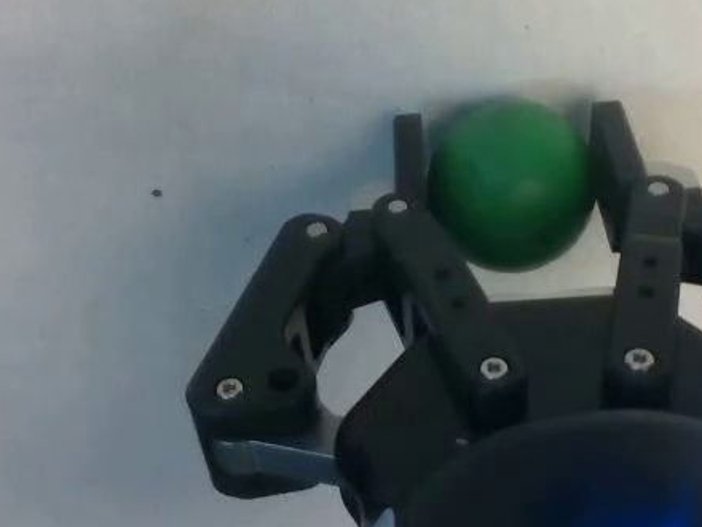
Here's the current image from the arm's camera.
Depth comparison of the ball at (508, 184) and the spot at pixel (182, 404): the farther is the spot at pixel (182, 404).
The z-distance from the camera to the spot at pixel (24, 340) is 314 millimetres.
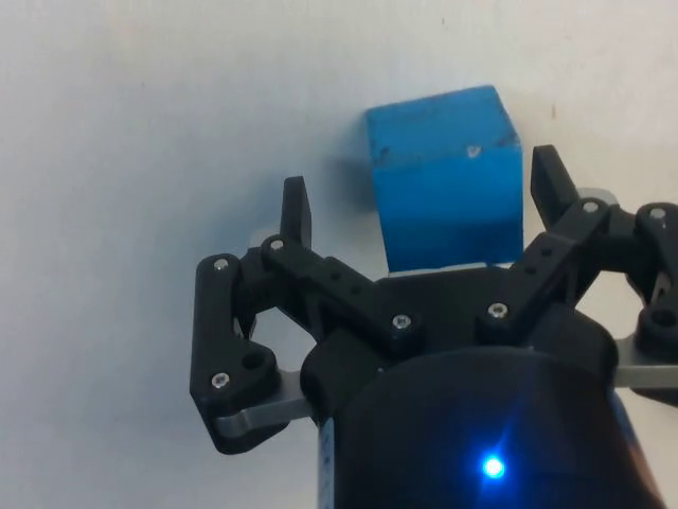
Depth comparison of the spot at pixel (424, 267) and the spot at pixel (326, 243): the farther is the spot at pixel (326, 243).
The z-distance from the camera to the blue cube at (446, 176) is 216 millimetres.
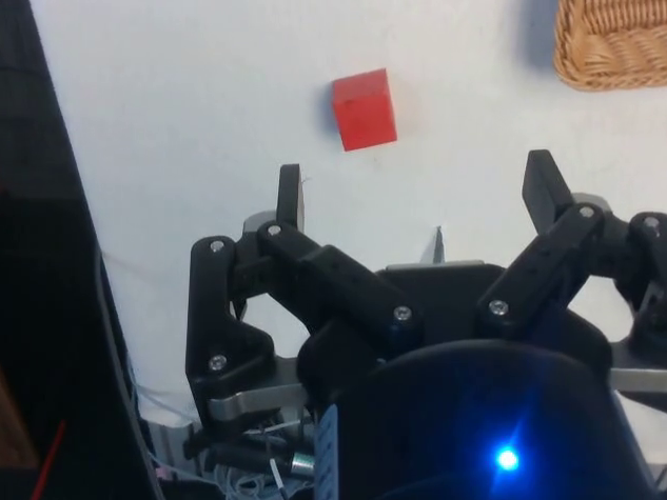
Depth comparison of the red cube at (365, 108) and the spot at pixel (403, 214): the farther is the spot at pixel (403, 214).
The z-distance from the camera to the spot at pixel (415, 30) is 568 millimetres.
